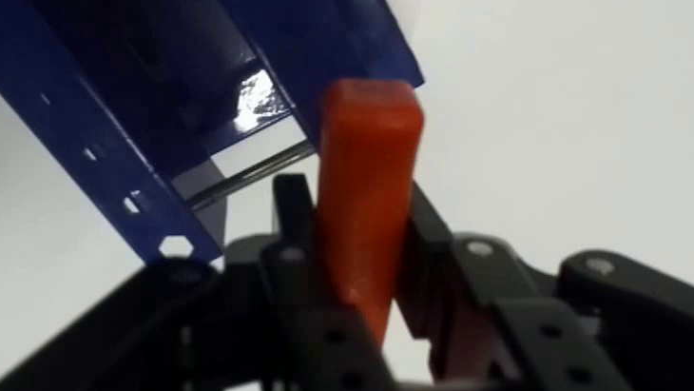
| the spot at (572, 384) → the spot at (199, 141) length (millimetres) | 222 |
| d(the spot at (583, 265), the spot at (541, 150)) (millimetres) | 201 |
| lens-to-spot at (572, 384) distance (millimetres) | 91 |
| distance from camera to the spot at (215, 143) (millimetres) | 292 |
